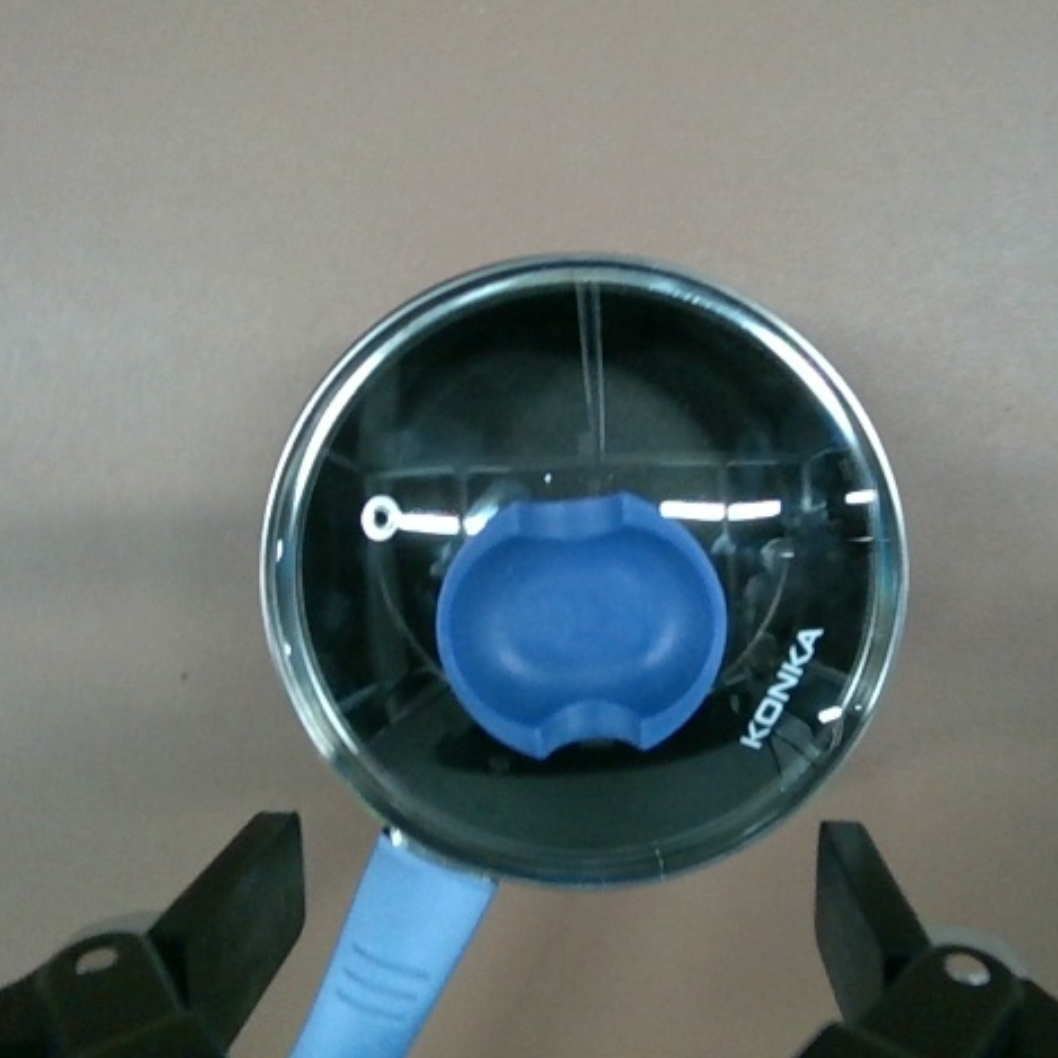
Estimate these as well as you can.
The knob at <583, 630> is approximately 62 mm in width.
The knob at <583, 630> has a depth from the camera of 192 mm.
